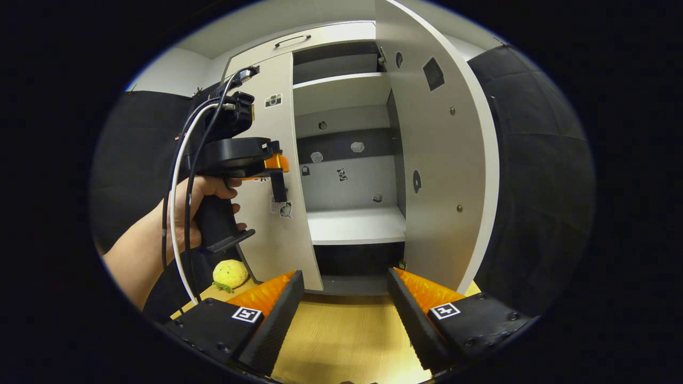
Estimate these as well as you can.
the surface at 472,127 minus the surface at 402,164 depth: -14.0 inches
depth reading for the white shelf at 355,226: 18.4 inches
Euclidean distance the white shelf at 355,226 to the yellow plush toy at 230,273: 20.5 inches
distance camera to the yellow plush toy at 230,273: 19.1 inches
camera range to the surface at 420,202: 9.7 inches
